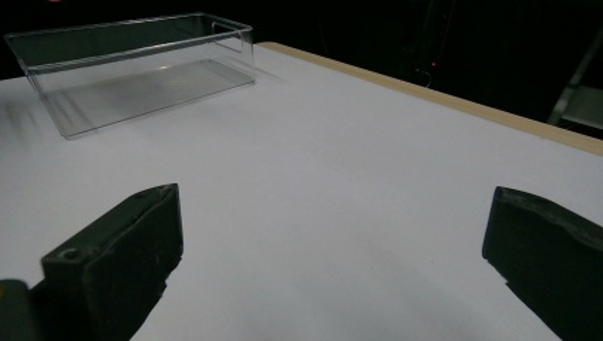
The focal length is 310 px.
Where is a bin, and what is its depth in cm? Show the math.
Pixel: (142, 67)
Endpoints: (33, 86), (252, 60)
Size in pixels = sqrt((252 - 33)**2 + (86 - 60)**2) = 221 px
Physical size ~ 25.1 cm
Depth = focal length * physical size / size in pixels = 310 * 25.1 / 221 = 35.2 cm
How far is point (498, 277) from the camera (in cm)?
19.8
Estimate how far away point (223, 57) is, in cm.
42.2
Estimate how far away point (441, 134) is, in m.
0.35
